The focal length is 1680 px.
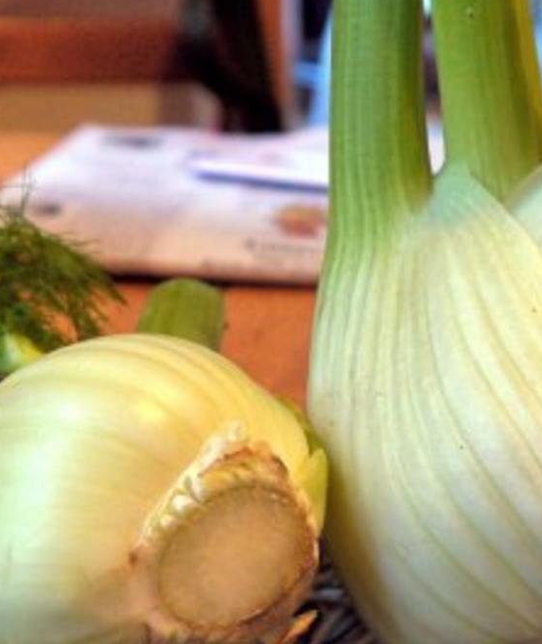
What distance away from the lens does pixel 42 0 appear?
4.91 feet

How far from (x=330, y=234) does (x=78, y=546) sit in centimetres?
11

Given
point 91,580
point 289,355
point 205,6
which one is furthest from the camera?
point 205,6

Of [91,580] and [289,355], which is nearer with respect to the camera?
[91,580]

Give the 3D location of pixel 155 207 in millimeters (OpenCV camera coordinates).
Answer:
(-55, -55, 803)

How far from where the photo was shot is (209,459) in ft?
1.03

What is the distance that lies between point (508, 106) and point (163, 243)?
40 cm

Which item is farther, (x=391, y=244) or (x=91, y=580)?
(x=391, y=244)

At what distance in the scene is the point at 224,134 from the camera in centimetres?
104

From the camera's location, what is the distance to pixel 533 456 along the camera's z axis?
1.05 feet

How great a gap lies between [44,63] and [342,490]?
3.10ft

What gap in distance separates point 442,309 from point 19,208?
0.63 feet

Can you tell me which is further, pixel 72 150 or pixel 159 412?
pixel 72 150

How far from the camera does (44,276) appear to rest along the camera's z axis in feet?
1.39

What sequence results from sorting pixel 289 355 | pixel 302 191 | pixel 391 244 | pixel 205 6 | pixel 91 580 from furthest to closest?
pixel 205 6, pixel 302 191, pixel 289 355, pixel 391 244, pixel 91 580

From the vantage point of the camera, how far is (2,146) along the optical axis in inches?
38.6

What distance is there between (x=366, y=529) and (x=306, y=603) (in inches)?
2.7

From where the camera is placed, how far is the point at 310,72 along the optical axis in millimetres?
2305

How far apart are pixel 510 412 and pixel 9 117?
3.98ft

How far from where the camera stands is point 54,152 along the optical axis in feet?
3.02

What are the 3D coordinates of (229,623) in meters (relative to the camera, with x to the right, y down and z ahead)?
(-0.01, 0.06, 0.32)

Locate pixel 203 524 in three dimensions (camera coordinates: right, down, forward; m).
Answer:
(-0.01, 0.04, 0.31)

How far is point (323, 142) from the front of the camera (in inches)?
38.9
